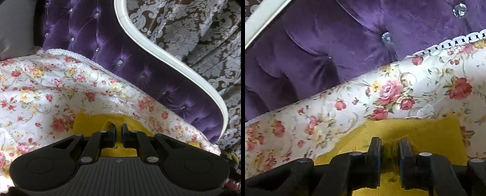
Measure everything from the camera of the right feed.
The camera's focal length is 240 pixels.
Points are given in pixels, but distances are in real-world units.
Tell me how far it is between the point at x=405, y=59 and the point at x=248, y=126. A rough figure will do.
About 0.28 metres.
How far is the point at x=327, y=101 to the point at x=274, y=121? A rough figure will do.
About 0.10 metres.
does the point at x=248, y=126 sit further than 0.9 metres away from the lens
No.
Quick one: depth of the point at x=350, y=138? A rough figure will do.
About 0.21 metres.
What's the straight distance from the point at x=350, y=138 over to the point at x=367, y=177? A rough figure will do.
About 0.11 metres.
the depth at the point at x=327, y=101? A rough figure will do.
About 0.28 metres.
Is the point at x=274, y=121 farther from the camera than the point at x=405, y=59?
Yes.
